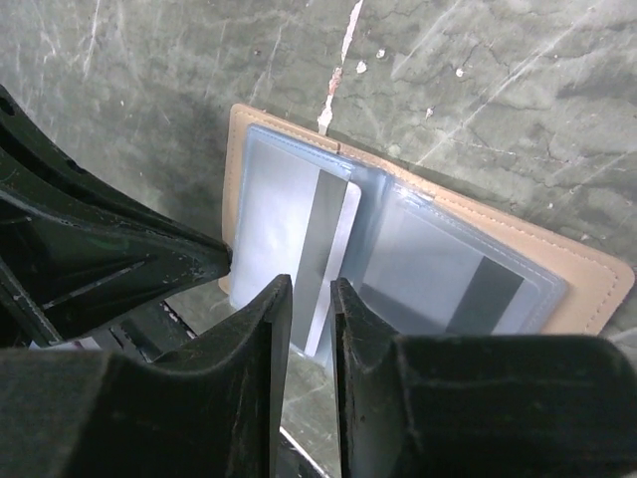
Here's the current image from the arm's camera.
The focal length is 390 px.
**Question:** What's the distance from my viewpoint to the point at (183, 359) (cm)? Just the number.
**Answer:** 7.3

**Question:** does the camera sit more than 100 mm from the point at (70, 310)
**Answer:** yes

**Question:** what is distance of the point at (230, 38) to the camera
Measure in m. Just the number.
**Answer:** 0.173

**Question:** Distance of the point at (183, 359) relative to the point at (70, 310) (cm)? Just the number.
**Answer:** 13.1

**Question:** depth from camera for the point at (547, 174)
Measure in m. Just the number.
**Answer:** 0.113

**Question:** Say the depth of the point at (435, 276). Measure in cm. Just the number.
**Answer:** 12.9

